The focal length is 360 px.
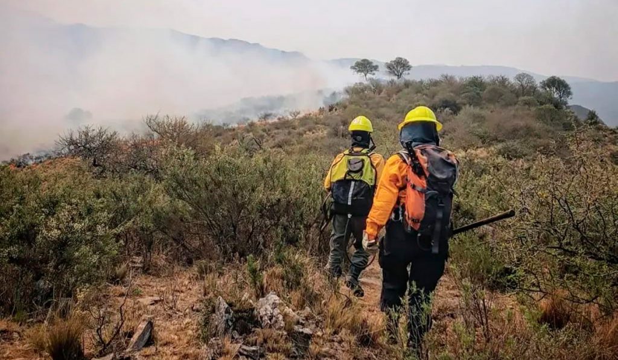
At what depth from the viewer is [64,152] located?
14.0 metres

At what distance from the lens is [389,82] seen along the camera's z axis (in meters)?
39.4

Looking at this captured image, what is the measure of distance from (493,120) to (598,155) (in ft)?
67.5

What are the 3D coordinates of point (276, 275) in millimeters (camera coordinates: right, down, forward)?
(-354, 1033, 3869)

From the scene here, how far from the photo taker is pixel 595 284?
2811 millimetres

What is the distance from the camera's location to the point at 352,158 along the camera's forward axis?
14.1 ft

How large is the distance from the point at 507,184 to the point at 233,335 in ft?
12.4

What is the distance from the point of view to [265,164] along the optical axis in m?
5.38

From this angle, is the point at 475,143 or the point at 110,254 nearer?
the point at 110,254

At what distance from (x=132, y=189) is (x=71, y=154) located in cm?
952

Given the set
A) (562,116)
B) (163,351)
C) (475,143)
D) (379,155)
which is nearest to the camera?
(163,351)

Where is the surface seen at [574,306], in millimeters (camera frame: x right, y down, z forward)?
(2311, 1096, 3123)

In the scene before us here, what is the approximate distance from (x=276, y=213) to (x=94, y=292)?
7.60 feet

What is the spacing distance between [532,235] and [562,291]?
64 centimetres

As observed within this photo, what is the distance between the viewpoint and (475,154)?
12047 mm

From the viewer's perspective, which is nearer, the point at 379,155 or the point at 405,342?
the point at 405,342

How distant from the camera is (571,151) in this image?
10.3 feet

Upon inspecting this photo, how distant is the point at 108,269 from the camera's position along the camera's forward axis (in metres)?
4.02

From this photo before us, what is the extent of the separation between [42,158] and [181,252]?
1867cm

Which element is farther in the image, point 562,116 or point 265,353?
point 562,116

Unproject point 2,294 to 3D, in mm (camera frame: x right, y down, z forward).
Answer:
(-2677, 1000, 3135)

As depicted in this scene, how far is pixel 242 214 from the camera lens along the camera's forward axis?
4.83 m

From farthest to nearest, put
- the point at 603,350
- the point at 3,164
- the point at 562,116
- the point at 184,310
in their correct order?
the point at 562,116 → the point at 3,164 → the point at 184,310 → the point at 603,350
